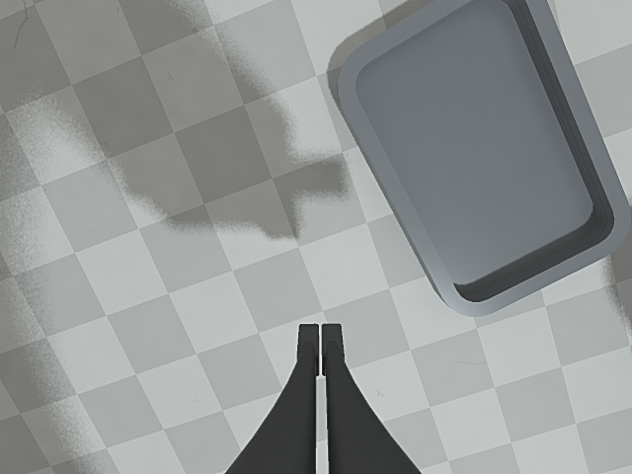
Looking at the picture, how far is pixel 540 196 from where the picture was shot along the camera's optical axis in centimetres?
15.8

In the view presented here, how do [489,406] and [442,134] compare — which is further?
[489,406]

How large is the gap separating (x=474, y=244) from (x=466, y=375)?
74 millimetres

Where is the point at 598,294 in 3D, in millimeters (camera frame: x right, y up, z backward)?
(148, -30, -169)

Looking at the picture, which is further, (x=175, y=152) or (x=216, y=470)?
(x=216, y=470)

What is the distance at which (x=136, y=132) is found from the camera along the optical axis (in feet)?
0.520

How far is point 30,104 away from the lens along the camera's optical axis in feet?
0.514

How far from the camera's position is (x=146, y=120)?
0.516ft

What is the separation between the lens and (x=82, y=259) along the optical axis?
0.170 m

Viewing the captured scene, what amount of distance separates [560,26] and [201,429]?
0.275 m

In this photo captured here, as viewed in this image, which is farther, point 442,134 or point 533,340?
point 533,340

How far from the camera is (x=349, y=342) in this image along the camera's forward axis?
17.6 centimetres

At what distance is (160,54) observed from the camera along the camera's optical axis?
0.152 metres

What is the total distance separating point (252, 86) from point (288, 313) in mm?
115

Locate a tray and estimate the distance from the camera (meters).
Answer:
(485,149), 0.154 meters

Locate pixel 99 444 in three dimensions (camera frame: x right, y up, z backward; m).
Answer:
(-0.127, -0.122, -0.189)

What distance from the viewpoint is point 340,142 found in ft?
0.518

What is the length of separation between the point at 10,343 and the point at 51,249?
0.201 ft
